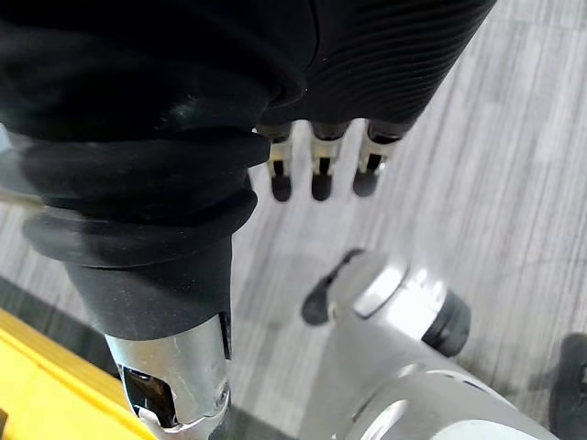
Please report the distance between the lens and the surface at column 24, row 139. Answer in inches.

Approx. 1.8 in

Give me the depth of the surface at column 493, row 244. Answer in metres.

Approx. 0.511 m

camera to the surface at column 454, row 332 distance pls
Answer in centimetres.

Approx. 21.7 cm

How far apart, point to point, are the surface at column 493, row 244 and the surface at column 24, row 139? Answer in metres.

Approx. 0.634 m

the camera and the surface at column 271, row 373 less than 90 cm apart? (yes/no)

Yes

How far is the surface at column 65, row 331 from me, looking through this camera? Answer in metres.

Approx. 0.601 m

